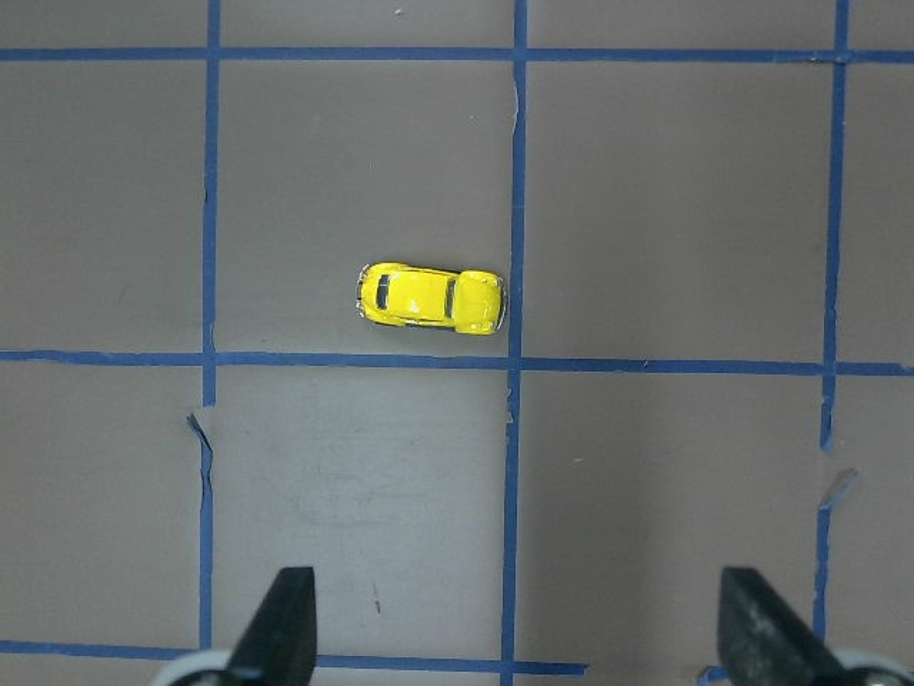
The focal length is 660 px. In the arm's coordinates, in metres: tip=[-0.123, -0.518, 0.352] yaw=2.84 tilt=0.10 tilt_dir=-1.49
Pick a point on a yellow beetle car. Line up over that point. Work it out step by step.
Yellow beetle car: at (397, 293)
Going straight down, the gripper lands at: (494, 411)
Offset right in the picture ≈ -0.072 m
Offset up in the picture ≈ 0.092 m
Picture right, in the arm's axes = (cos(yaw), sin(yaw)) = (cos(2.84), sin(2.84)) = (-0.955, 0.297)
Picture up, in the arm's axes = (-sin(yaw), cos(yaw)) = (-0.297, -0.955)
Move = offset right * picture right + offset up * picture up = -0.072 * (-0.955, 0.297) + 0.092 * (-0.297, -0.955) = (0.041, -0.109) m
Goal = tip + move = (-0.123, -0.518) + (0.041, -0.109) = (-0.082, -0.627) m
Distance to move = sqrt(0.041^2 + (-0.109)^2) = 0.116 m
Lined up before moving (within 0.02 m)? 0.116 >= 0.02, so no
